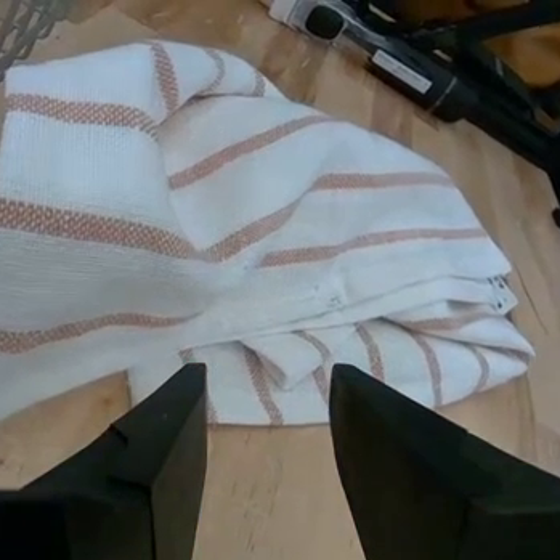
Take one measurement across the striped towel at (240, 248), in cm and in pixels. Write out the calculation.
Physical size ≈ 14.5 cm
Opposite edges: (240, 60), (240, 424)
Size in pixels = 424 - 60 = 364 px
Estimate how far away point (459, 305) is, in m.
0.283
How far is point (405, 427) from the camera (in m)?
0.073
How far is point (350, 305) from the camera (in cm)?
24.8
